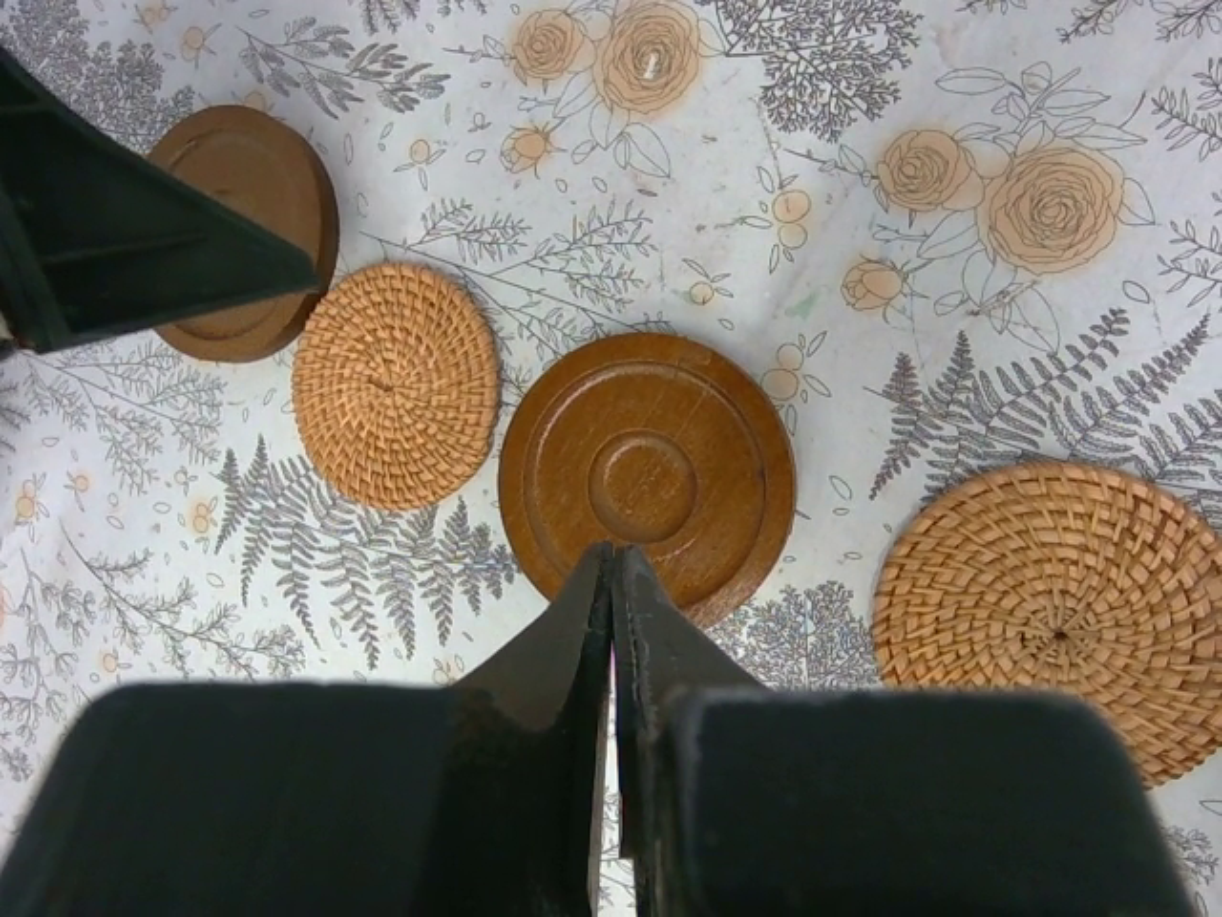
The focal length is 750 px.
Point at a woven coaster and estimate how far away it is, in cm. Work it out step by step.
Location: (396, 354)
Endpoints: (395, 264), (395, 509)
Size in pixels = 509 − 264 = 245 px
Actual size ≈ 9.8 cm
Distance = focal length × actual size / size in pixels = 750 × 9.8 / 245 = 30.0 cm
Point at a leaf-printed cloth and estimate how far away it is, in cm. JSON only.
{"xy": [940, 214], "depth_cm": 24.1}
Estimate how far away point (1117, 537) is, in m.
0.225
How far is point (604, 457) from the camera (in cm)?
27.3
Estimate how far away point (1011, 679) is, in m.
0.235
